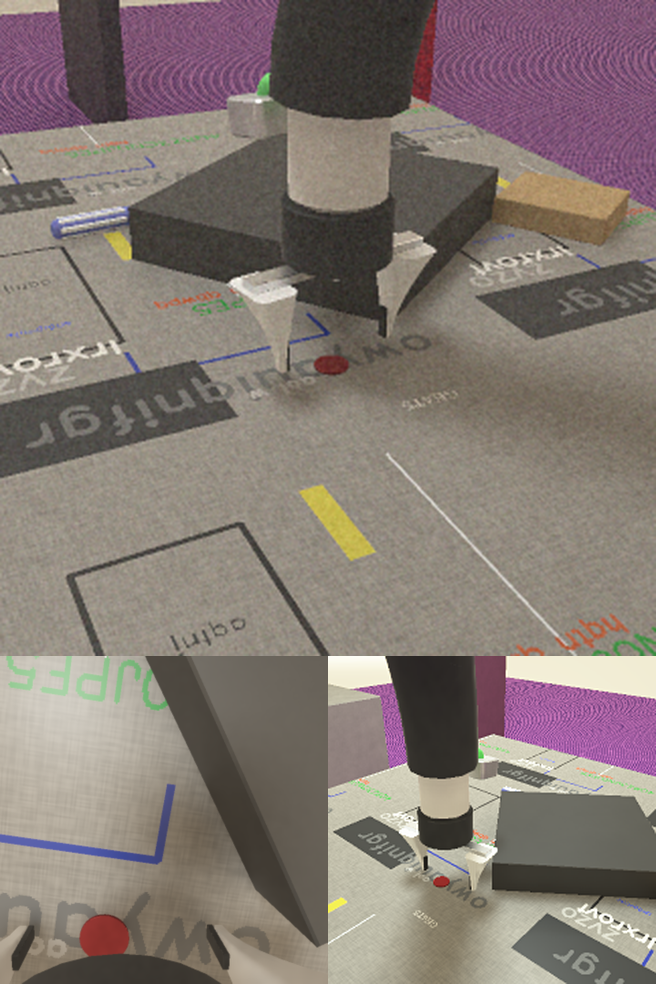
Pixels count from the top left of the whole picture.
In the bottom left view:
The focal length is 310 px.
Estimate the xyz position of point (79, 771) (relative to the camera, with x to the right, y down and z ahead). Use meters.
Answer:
(-0.033, -0.019, 0.118)

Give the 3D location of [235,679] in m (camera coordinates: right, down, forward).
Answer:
(0.017, -0.034, 0.078)

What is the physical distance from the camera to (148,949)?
13.6cm

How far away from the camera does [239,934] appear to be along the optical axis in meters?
0.141

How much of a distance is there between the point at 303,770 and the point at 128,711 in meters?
0.064

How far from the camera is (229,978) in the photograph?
144 millimetres

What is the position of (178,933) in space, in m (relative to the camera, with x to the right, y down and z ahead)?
(0.005, 0.049, 0.137)

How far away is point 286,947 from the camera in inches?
5.70

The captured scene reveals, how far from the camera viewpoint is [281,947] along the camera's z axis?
5.69 inches

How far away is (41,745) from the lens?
114mm

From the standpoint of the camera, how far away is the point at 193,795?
0.126 m

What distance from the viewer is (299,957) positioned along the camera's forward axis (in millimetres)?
147

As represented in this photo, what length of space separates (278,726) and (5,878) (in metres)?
0.112

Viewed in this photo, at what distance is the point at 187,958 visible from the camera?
13.9 cm
